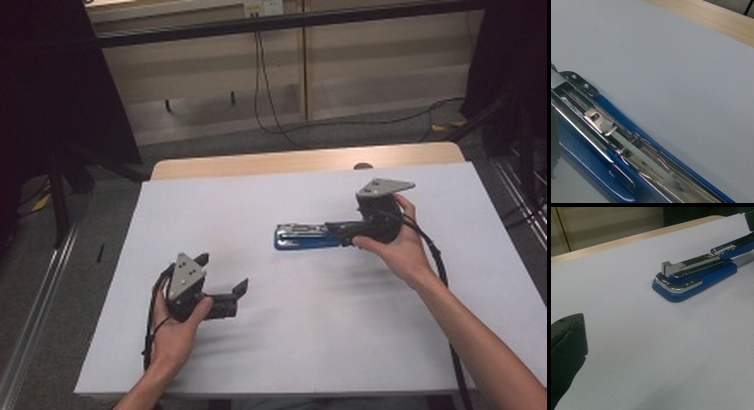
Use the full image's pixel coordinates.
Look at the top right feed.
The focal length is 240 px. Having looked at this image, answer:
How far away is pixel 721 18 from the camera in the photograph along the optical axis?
0.354m

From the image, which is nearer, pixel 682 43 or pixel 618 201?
pixel 618 201

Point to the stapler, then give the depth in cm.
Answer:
[628,155], 14.0 cm

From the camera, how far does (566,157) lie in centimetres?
16.6

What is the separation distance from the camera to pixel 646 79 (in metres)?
0.231

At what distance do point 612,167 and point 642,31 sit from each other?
0.187 metres

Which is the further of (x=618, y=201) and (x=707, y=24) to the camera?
(x=707, y=24)

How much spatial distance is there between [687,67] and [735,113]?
0.225 ft

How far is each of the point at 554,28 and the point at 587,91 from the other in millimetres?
139

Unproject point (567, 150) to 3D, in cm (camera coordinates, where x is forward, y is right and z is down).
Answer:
(16.6, -6.0, 3.5)

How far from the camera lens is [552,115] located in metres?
0.081

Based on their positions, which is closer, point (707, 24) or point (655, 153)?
point (655, 153)

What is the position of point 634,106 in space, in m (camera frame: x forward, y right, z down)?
(0.207, -0.016, 0.004)

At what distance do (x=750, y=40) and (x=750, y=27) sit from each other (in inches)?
1.30

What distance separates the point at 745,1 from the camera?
4.339 ft

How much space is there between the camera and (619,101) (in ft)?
0.689

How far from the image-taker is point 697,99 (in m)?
0.214

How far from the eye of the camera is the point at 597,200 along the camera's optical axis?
153 millimetres
